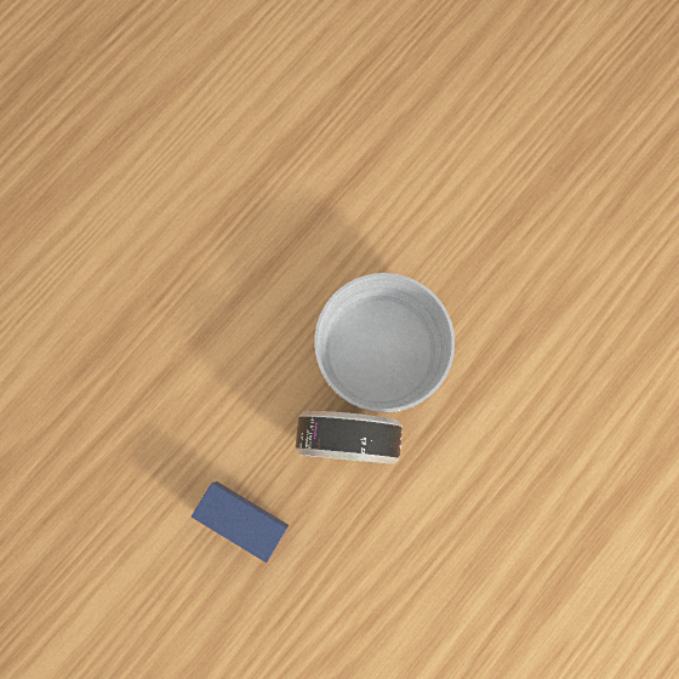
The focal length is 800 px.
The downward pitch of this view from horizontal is 81°.
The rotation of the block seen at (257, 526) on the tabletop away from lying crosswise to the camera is 31°.
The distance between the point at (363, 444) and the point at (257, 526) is 114 mm.
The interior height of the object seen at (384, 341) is 50 mm.
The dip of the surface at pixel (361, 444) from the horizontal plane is 12°.
